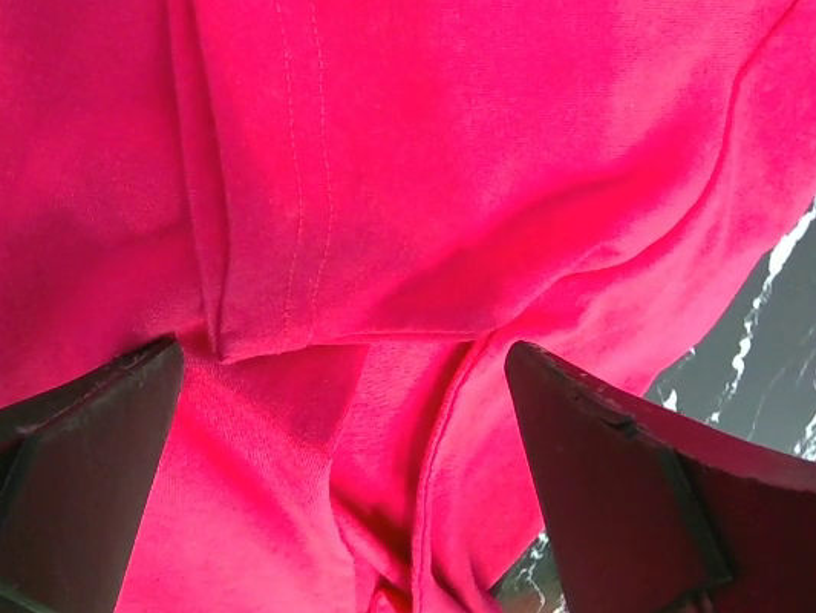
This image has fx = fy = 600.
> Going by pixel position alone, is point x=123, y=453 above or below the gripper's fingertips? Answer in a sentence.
Point x=123, y=453 appears below the gripper's fingertips in the 2D image.
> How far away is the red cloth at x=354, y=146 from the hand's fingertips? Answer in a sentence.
The separation between the fingertips and the red cloth measures 5.1 cm.
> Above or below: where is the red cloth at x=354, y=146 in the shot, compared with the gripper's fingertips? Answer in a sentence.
The red cloth at x=354, y=146 appears above the gripper's fingertips in the shot.
